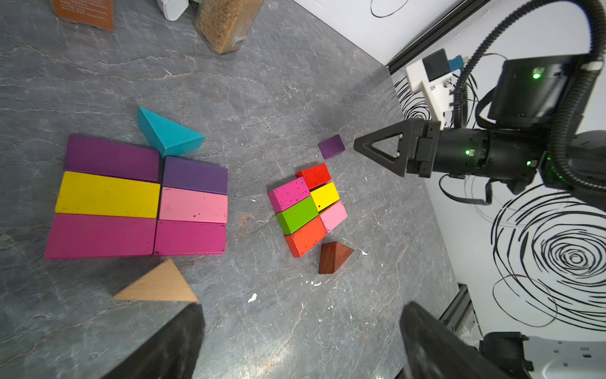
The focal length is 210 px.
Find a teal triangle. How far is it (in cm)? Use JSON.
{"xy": [171, 138], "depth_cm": 19.5}
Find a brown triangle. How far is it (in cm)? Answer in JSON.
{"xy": [335, 251], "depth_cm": 29.2}
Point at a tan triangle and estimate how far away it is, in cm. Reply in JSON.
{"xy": [163, 285], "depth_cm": 16.3}
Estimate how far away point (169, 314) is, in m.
0.184
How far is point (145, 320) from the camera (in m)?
0.173
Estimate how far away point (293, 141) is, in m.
0.341
